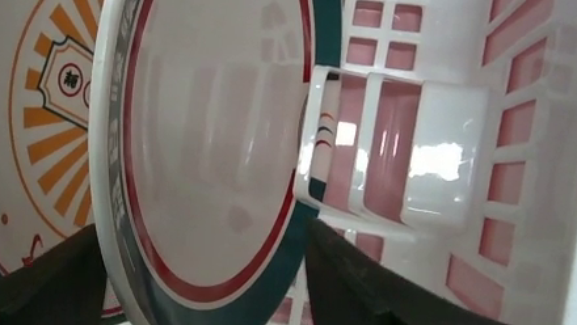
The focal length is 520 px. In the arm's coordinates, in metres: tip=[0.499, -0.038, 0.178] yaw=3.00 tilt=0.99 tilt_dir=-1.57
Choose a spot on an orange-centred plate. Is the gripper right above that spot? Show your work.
Orange-centred plate: at (45, 110)
Spot straight below the gripper: (231, 230)
Offset right in the picture ≈ -0.054 m
Offset up in the picture ≈ 0.040 m
Picture right, in the arm's axes = (cos(yaw), sin(yaw)) = (cos(3.00), sin(3.00)) = (-0.990, 0.141)
Picture up, in the arm's axes = (-sin(yaw), cos(yaw)) = (-0.141, -0.990)
Move = offset right * picture right + offset up * picture up = -0.054 * (-0.990, 0.141) + 0.040 * (-0.141, -0.990) = (0.048, -0.047) m
Goal = tip + move = (0.499, -0.038) + (0.048, -0.047) = (0.547, -0.085) m
Distance to move = sqrt(0.048^2 + (-0.047)^2) = 0.067 m
Lined up (within 0.02 m)? 0.067 >= 0.02, so no
